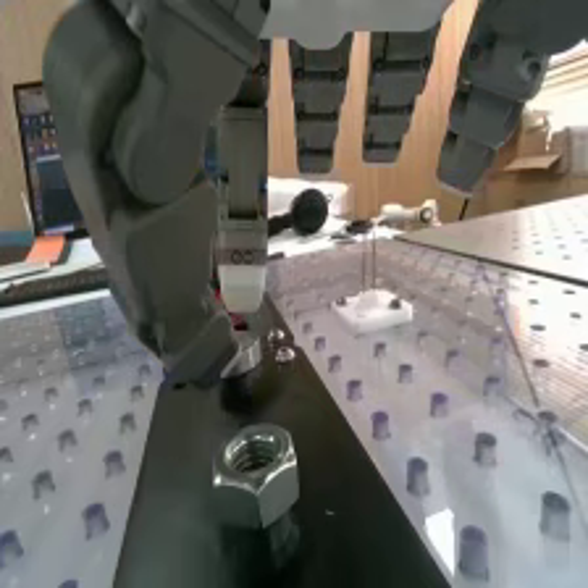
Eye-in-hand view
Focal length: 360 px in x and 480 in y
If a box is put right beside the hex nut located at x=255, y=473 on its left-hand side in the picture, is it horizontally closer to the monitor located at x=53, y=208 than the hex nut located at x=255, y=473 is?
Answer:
Yes.
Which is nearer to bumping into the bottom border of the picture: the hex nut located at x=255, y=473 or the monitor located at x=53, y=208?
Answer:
The hex nut.
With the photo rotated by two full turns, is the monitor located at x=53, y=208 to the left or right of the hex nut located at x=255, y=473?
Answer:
Left.
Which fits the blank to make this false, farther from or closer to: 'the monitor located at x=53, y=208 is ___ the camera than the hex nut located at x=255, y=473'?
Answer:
Closer to.
